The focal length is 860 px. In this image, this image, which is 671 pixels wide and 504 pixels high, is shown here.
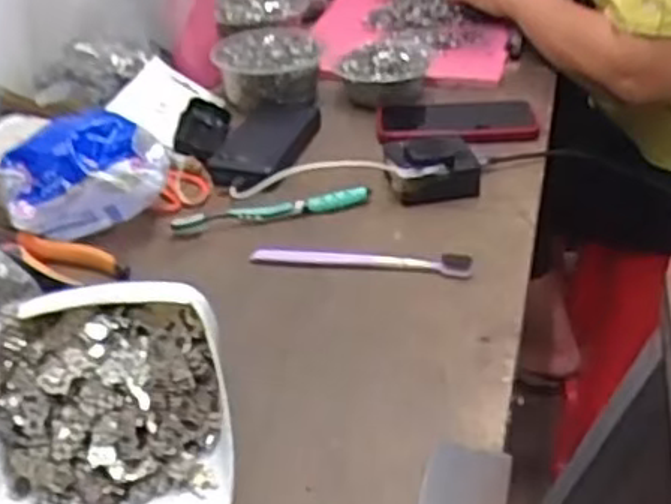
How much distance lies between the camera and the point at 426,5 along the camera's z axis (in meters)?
1.176

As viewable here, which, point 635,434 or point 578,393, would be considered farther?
point 578,393

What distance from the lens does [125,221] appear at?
29.92 inches

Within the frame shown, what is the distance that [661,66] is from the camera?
0.940 m

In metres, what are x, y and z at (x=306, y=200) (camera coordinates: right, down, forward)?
(-0.027, -0.048, 0.793)

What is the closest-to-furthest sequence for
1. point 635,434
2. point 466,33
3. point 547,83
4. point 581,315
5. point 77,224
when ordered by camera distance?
point 77,224, point 635,434, point 547,83, point 466,33, point 581,315

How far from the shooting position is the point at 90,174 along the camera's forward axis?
2.350 ft

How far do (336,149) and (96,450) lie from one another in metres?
0.515

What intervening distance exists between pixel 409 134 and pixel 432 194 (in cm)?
11.0

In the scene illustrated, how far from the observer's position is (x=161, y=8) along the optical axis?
1.021 metres

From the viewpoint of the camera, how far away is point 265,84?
37.67 inches

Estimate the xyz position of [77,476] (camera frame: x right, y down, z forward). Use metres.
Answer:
(-0.154, 0.133, 0.509)

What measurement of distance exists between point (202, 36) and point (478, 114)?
1.224 ft

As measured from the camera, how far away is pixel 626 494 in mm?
895

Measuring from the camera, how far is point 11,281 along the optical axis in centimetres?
65.4

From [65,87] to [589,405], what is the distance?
941mm

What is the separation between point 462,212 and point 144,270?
0.948 feet

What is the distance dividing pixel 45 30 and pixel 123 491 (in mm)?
674

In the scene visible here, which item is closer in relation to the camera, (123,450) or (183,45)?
(123,450)

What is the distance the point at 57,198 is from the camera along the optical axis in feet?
2.382

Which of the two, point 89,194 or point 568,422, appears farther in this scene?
point 568,422

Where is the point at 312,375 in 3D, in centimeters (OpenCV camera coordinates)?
(-1.7, 8.8, 62.0)

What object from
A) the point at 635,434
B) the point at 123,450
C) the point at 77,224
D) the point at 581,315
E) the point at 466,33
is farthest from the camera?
the point at 581,315
